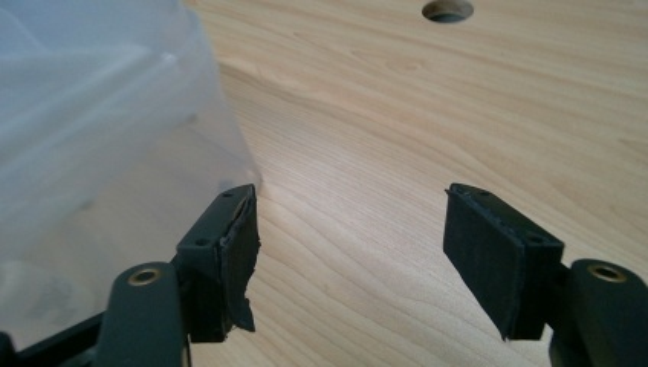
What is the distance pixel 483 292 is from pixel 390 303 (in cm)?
10.3

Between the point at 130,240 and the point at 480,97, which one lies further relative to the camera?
the point at 480,97

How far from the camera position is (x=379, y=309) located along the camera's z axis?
17.9 centimetres

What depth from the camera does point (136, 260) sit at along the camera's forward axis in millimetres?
180

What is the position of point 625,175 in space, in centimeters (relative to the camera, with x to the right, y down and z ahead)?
(18.5, -0.6, 20.1)

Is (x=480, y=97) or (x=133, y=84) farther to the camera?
(x=480, y=97)

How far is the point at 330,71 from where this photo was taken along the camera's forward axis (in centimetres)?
30.4

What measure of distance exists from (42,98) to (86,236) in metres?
0.060

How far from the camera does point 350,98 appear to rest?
279 millimetres

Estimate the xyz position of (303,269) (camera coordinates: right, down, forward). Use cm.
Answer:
(-1.2, 5.1, 19.8)

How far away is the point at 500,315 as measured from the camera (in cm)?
7.6

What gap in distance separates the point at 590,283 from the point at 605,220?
16.6 centimetres

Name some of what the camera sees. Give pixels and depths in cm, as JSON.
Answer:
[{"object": "box", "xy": [98, 129], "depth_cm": 13.0}]

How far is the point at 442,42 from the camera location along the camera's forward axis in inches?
11.94

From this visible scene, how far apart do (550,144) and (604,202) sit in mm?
49

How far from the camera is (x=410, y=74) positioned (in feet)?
0.933

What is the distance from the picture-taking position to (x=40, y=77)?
4.55 inches

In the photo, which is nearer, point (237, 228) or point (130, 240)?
point (237, 228)
